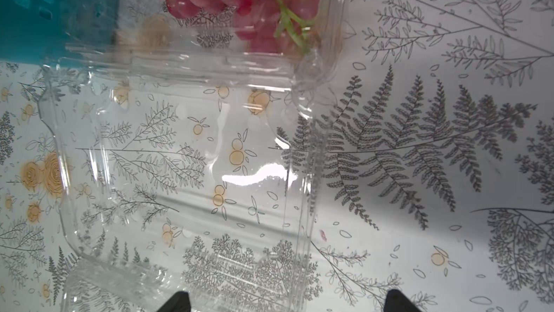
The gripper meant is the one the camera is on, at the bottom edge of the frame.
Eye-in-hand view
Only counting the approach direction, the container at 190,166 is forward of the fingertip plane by 12.1 centimeters.
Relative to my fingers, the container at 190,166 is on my left.
